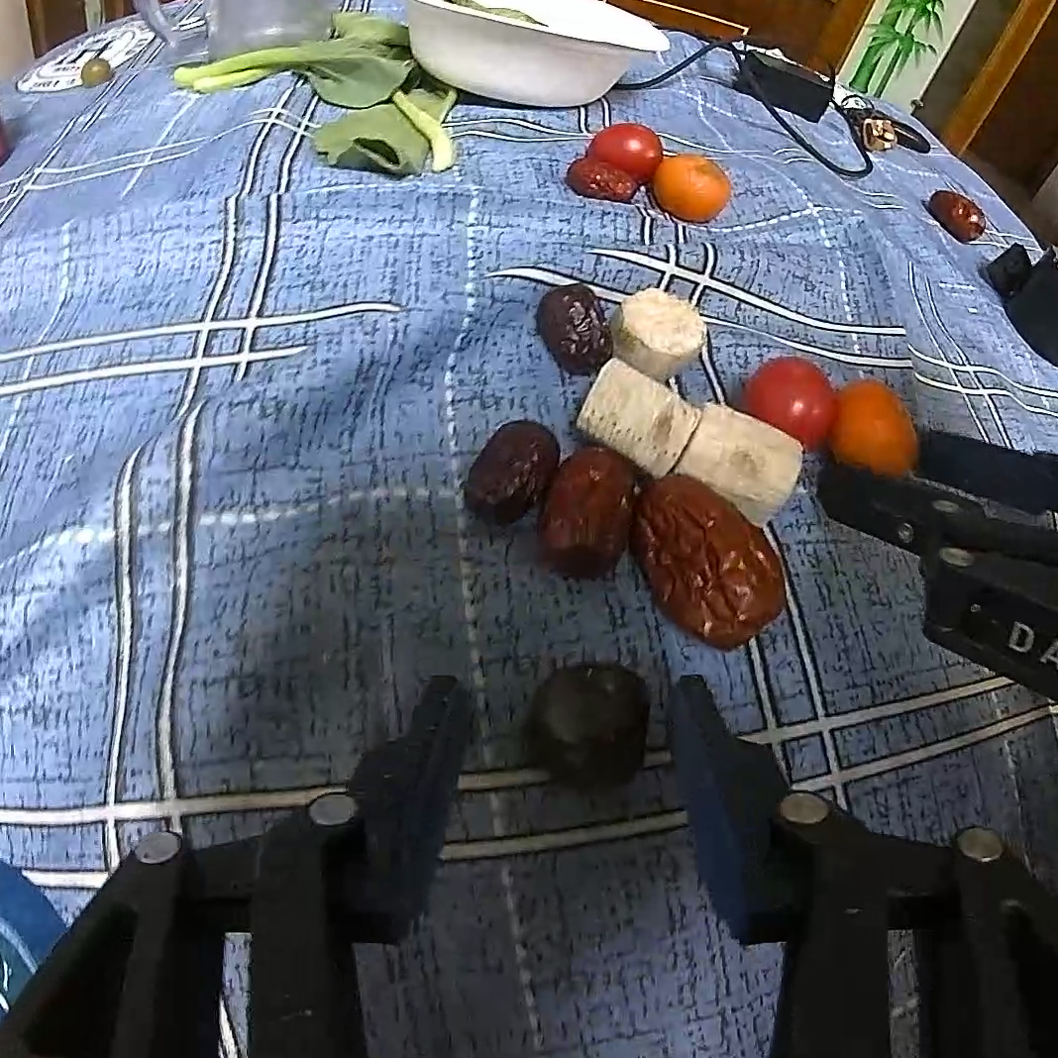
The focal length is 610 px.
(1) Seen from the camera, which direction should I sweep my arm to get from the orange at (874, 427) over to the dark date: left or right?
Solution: left
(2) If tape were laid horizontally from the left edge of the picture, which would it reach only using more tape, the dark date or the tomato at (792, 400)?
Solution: the tomato
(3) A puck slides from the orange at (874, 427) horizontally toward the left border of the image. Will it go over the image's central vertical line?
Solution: yes
